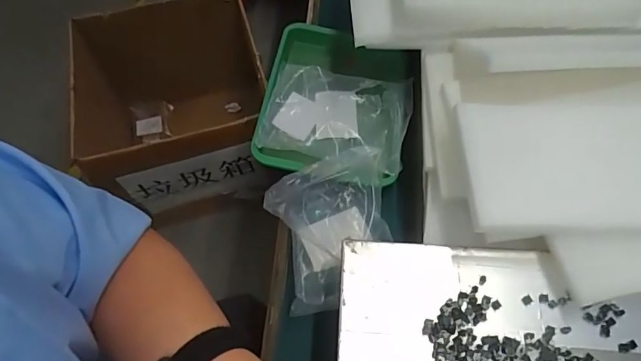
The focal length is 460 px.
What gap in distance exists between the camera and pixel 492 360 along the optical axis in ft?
1.16

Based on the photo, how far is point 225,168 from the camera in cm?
108.4

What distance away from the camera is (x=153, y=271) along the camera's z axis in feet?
1.14

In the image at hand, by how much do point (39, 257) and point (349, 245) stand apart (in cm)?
22.9

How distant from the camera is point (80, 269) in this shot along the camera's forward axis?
0.32 m

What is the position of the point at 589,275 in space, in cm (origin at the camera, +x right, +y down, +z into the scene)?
(21.4, 7.6, 35.6)

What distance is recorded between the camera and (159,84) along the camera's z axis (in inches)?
54.38

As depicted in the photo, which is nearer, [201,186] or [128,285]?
[128,285]

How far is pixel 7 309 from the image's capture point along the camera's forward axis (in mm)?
231

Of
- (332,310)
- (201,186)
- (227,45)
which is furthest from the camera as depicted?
(227,45)

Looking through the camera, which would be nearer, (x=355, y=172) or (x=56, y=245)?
(x=56, y=245)

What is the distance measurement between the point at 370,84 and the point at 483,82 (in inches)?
5.83

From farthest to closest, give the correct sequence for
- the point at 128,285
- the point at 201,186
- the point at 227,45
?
the point at 227,45 > the point at 201,186 > the point at 128,285

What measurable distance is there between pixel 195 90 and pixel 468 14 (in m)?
1.07

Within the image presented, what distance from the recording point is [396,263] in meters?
0.40

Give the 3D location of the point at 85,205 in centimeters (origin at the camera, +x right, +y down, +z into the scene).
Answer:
(-16.5, 1.7, 33.3)

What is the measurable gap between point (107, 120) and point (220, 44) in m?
0.46

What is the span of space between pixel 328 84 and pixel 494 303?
338 millimetres

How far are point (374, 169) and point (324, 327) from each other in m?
0.17

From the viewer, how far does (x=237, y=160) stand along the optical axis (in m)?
1.07

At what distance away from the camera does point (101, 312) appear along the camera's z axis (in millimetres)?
330

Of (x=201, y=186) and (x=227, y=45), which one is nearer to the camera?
(x=201, y=186)

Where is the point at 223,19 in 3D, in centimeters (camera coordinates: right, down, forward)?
(-26.0, -43.5, 123.6)
